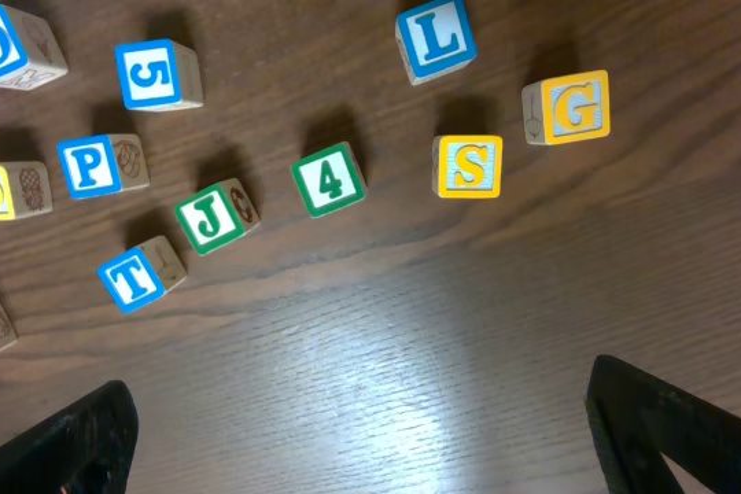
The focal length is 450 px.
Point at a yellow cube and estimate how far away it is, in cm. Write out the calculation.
Pixel: (566, 102)
Edge pixels: (562, 77), (572, 141)
Apparent span = √((572 − 562)² + (141 − 77)²) = 65 px
Real span ≈ 2.9 cm
Distance = focal length × real span / apparent span = 450 × 2.9 / 65 = 20.1 cm
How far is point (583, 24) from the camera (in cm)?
22.4
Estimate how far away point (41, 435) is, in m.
0.071
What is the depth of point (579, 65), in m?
0.228
